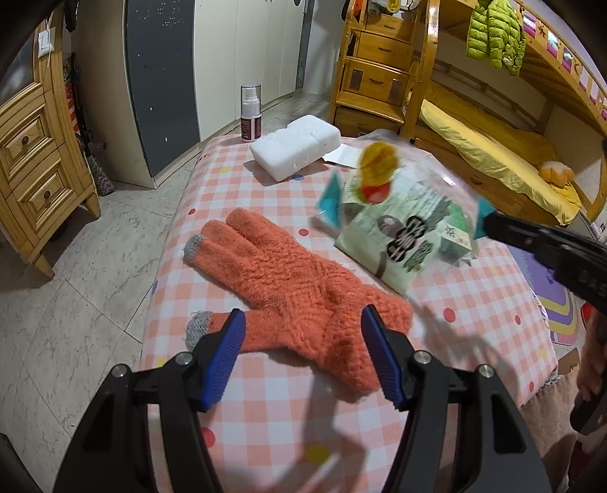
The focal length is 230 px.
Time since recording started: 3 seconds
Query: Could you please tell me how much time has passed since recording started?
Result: 3 seconds
Query: I'd like to know the distance between the orange glove at (288, 288) and the spray bottle at (250, 114). Reply in plain English.
Result: Looks like 0.29 m.
Query: Need to know the nearer one: the white foam block at (296, 146) or the spray bottle at (250, 114). Reply in plain English.
Result: The nearer one is the white foam block.
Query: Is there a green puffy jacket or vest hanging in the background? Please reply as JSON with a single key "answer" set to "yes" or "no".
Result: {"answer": "yes"}
Query: Camera-to-pixel (158, 243) range? Reply in plain English.
Result: It's 0.72 m away.
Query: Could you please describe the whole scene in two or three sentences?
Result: A knitted orange glove with grey fingertips lies on a checked tablecloth, along with a white block, a small bottle and a clear plastic bag of packaged items. Black gripper fingers with blue pads reach in from the bottom, and another dark device is at the right. Behind the table are a wooden bunk bed with yellow bedding, some cabinets and a grey tiled floor.
Query: Is the camera more than 0.2 m away from the orange glove at (288, 288)?
Result: No.
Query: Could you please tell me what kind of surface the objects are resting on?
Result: A table with a pink-and-white checked tablecloth
